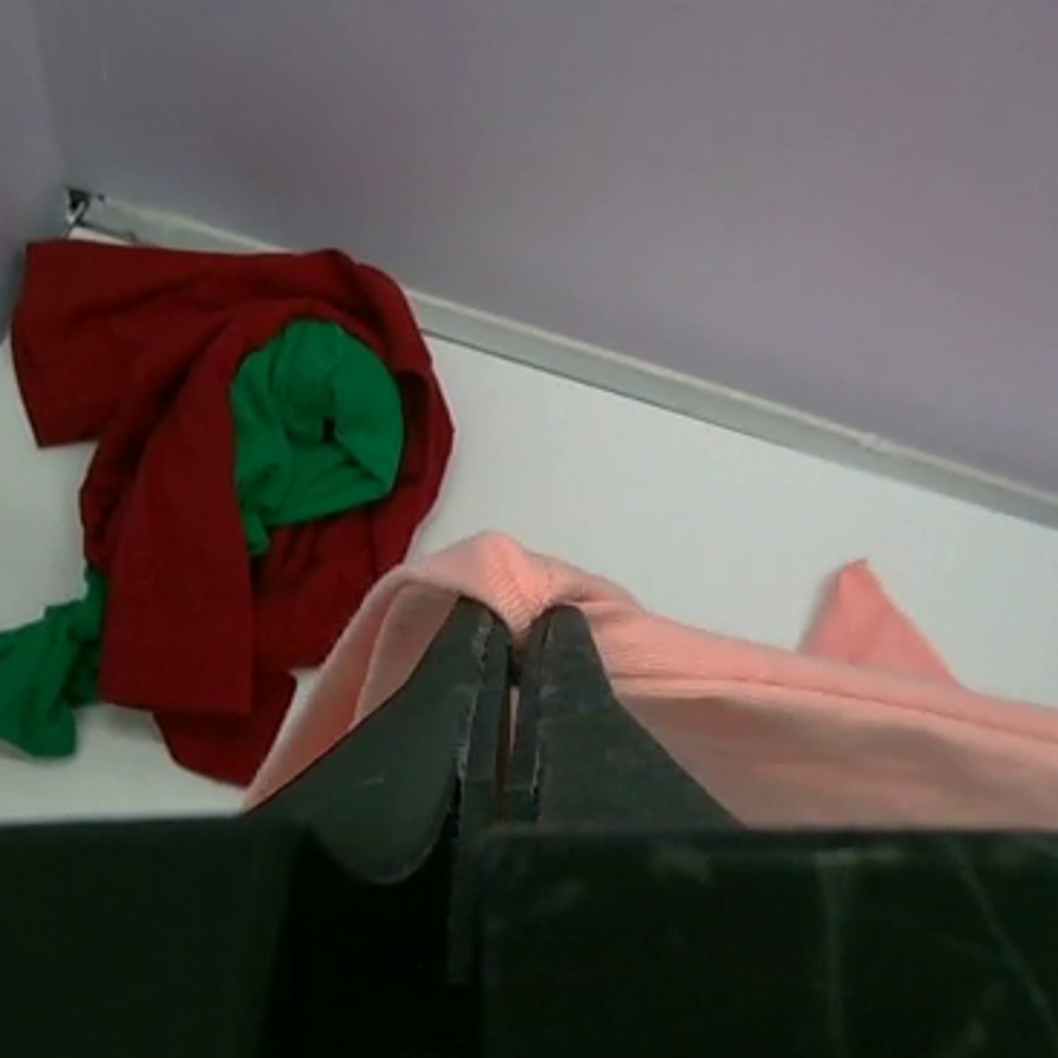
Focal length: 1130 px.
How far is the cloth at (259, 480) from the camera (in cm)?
65.5
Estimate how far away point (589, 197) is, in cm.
72.5
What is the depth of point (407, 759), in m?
0.090
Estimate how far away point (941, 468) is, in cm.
85.9
